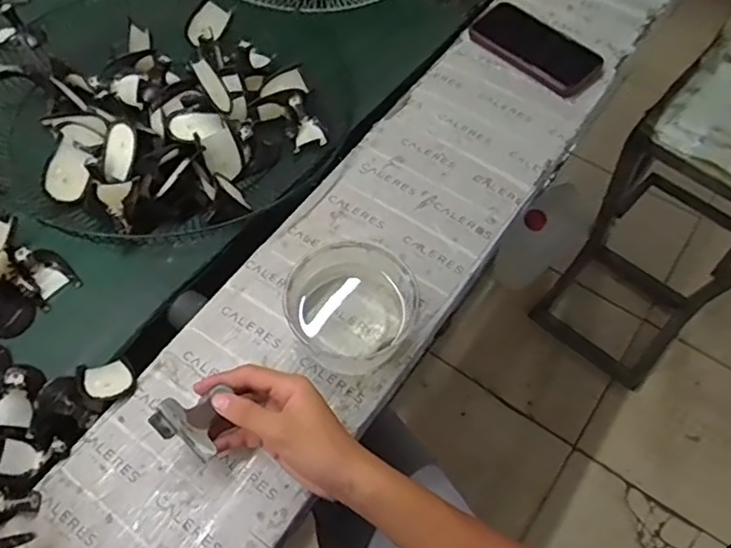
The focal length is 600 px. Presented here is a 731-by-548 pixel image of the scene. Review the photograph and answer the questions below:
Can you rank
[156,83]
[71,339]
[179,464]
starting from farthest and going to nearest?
[156,83]
[71,339]
[179,464]

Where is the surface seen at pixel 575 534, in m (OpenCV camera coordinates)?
(0.443, 0.551, 1.255)

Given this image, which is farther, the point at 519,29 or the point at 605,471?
the point at 605,471

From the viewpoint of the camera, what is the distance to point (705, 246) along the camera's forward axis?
4.709ft

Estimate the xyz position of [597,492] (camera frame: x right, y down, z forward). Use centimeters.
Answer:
(50.8, 48.1, 130.8)

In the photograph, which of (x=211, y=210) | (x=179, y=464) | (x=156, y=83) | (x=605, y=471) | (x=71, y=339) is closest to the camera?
(x=179, y=464)

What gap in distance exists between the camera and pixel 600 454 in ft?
4.440

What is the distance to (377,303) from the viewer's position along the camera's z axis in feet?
1.890

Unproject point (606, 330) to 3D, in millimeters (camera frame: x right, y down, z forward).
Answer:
(606, 144, 1517)

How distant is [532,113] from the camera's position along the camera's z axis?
2.356 feet

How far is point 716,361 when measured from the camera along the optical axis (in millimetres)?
1482

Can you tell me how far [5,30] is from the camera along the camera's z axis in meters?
0.804

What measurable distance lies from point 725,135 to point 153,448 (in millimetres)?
913

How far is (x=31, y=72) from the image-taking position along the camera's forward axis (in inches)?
28.74

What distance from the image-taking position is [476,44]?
0.776 meters

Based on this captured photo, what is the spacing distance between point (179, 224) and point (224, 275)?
0.264 ft

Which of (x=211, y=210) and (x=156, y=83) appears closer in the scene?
(x=211, y=210)

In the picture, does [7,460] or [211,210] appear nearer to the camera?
[7,460]

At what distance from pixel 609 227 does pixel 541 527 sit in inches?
30.92

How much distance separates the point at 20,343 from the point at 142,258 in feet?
0.473

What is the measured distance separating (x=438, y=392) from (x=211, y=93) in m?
0.953

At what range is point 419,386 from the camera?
4.664ft

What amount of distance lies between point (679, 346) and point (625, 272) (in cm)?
24.7
